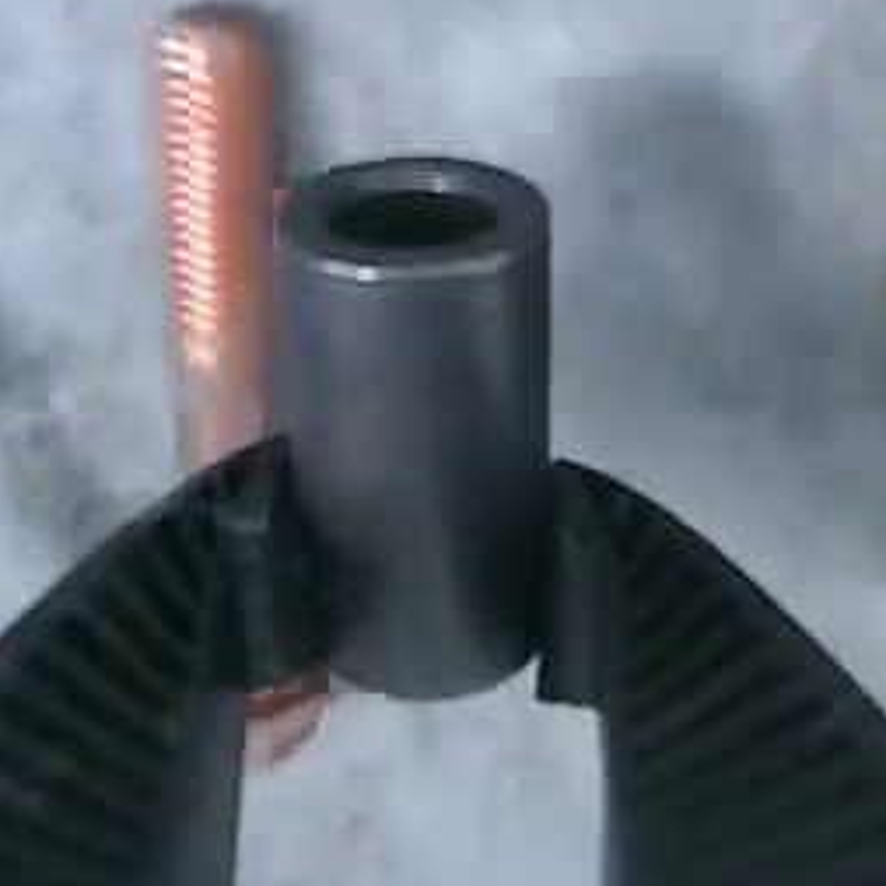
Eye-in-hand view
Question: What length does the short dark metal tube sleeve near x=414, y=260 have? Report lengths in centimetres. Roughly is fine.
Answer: About 4 centimetres

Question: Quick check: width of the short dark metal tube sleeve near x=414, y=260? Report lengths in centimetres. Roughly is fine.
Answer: About 2 centimetres

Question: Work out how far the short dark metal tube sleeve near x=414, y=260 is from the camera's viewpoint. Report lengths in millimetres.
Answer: About 101 millimetres

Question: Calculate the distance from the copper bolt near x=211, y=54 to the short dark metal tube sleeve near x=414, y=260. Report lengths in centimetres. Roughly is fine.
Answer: About 4 centimetres

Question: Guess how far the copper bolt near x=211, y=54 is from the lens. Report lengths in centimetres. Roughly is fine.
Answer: About 13 centimetres

